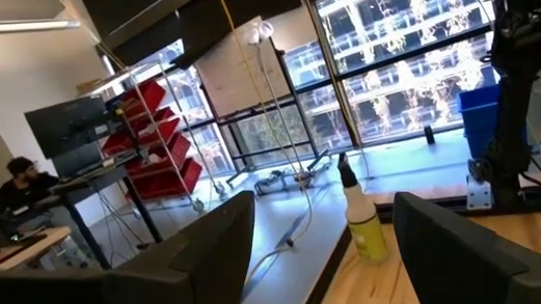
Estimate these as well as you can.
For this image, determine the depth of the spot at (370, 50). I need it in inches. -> about 129.9 in
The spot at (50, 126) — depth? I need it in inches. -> about 88.9 in
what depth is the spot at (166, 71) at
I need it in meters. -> about 4.243 m
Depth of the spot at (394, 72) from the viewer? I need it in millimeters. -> about 3265 mm
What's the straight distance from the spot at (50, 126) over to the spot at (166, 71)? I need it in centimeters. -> about 215.9 cm
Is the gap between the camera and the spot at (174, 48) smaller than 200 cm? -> no
